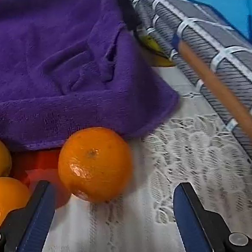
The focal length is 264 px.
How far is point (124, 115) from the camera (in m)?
0.161
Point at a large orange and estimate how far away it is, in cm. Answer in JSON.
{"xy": [95, 163], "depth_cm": 13.4}
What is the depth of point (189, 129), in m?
0.180
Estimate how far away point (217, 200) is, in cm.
14.4
